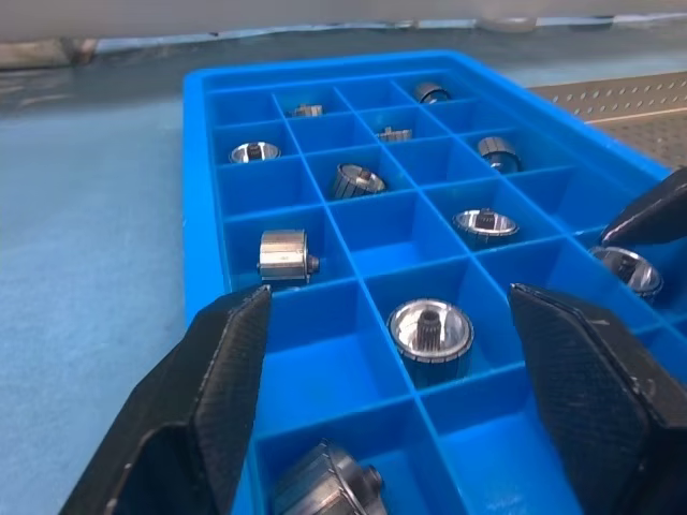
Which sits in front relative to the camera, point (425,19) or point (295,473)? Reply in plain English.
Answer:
The closer one is point (295,473).
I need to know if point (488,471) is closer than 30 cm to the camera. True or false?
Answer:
True.
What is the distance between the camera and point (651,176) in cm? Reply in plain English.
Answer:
I'd say 20.4 cm.
